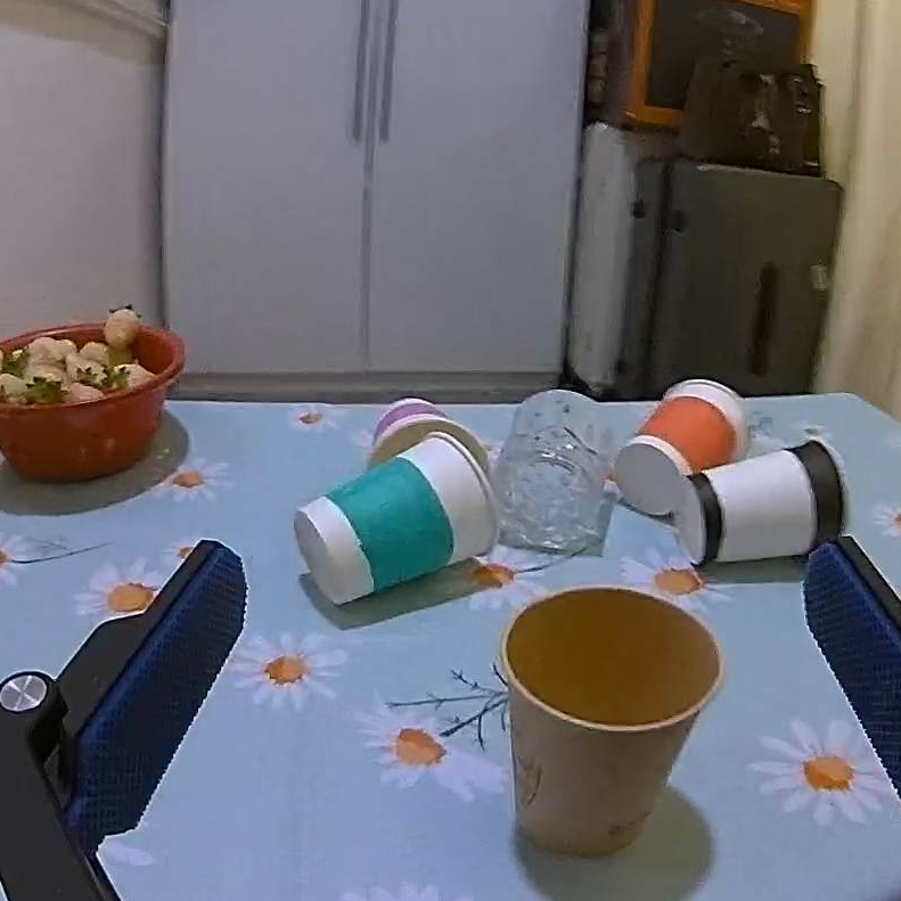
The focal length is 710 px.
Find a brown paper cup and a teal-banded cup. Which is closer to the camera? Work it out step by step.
Brown paper cup: at (612, 672), depth ~ 23.2 cm
Teal-banded cup: at (409, 517), depth ~ 33.9 cm
Comparison: 23.2 < 33.9
Answer: brown paper cup
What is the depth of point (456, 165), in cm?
161.8
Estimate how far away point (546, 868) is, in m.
0.201
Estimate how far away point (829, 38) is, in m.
1.332
